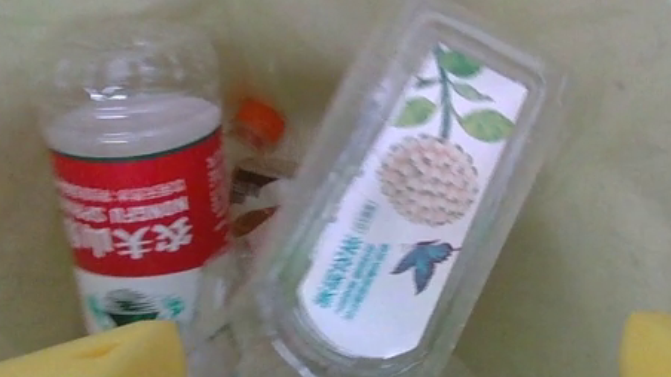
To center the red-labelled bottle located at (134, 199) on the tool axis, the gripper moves 93 millimeters left and 39 millimeters down.
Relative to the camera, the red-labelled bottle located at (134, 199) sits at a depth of 205 millimeters.
